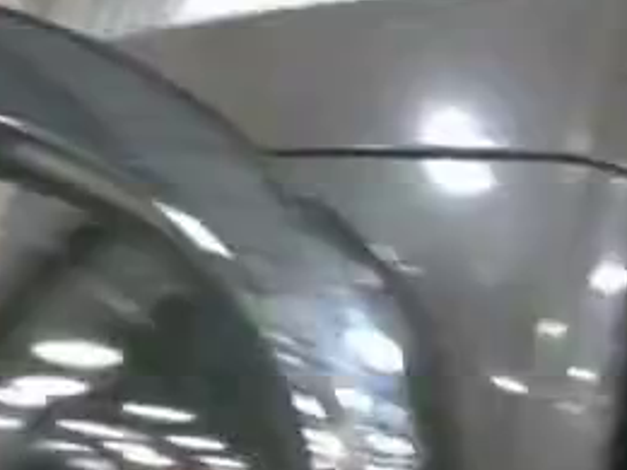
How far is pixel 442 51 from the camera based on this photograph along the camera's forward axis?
565 millimetres

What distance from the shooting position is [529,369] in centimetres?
45.3

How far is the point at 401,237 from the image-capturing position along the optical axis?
20.60 inches

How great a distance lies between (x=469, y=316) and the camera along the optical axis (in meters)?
0.481

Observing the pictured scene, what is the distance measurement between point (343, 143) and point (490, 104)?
0.368ft

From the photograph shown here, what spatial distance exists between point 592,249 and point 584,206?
0.027 metres

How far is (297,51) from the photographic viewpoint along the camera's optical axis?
25.84 inches

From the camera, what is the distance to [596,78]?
50.1cm

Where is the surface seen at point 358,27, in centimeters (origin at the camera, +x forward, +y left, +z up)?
(62.6, -3.7, 15.7)

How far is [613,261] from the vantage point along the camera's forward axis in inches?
17.90

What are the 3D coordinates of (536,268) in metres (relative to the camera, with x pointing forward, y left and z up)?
(0.470, -0.135, -0.020)

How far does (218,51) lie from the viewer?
2.370ft

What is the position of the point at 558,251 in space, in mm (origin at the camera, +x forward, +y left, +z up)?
(467, -148, -10)

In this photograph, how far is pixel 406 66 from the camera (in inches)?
22.73
